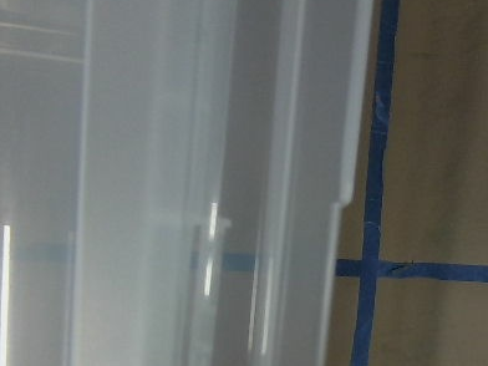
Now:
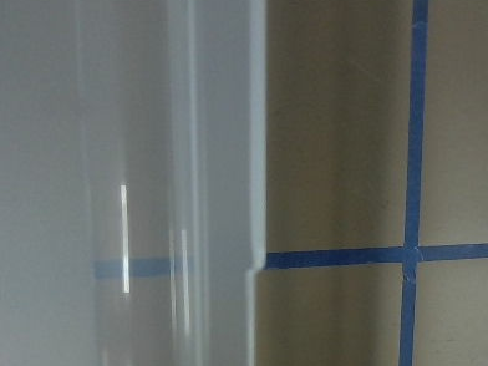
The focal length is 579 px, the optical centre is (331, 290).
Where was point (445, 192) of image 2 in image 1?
out of view
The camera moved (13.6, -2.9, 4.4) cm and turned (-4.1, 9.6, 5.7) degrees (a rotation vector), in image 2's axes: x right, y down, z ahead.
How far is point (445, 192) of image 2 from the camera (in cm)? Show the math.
In image 1: out of view, so can't triangulate
Depth by eye ≈ 36.8 cm
